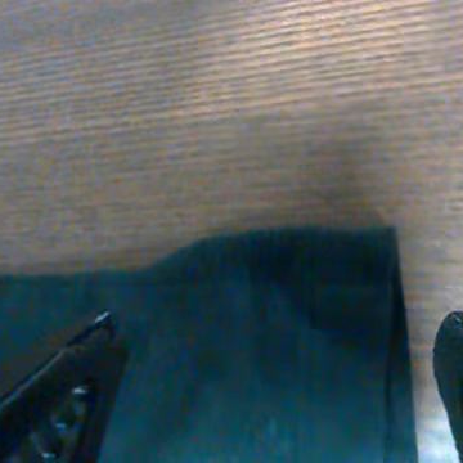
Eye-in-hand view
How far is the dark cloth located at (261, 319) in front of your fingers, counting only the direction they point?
3.0 centimetres along the approach axis.

